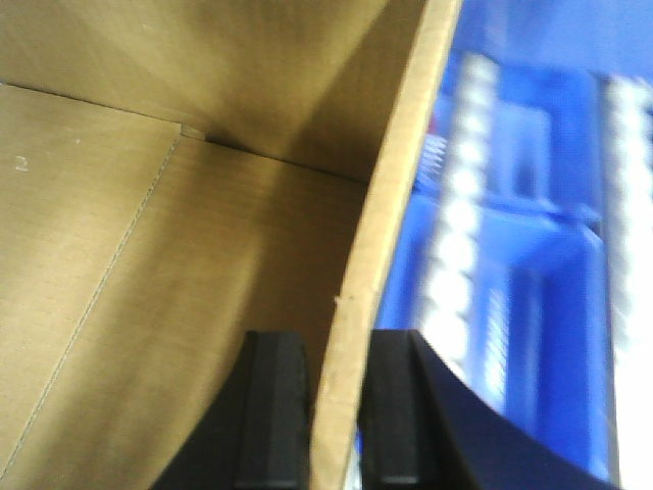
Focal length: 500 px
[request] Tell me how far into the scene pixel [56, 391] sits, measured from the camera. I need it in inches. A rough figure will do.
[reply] 11 inches.
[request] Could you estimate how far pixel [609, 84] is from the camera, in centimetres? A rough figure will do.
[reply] 55 centimetres.
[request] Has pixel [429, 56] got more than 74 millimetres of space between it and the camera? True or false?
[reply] True.
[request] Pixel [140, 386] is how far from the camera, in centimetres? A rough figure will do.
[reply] 27 centimetres.
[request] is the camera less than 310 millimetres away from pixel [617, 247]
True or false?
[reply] False.
